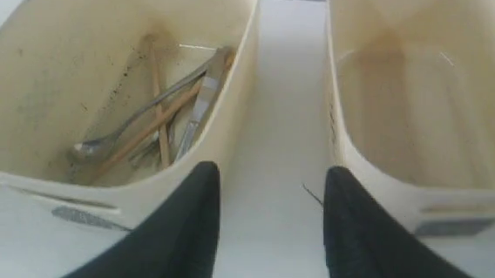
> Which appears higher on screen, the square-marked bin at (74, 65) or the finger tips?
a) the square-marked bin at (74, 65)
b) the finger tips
a) the square-marked bin at (74, 65)
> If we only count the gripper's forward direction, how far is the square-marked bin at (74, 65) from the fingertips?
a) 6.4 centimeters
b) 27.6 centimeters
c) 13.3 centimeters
b) 27.6 centimeters
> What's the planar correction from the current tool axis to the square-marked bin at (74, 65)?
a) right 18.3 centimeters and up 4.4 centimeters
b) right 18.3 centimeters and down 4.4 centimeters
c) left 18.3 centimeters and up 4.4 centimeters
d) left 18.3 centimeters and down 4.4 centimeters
d) left 18.3 centimeters and down 4.4 centimeters
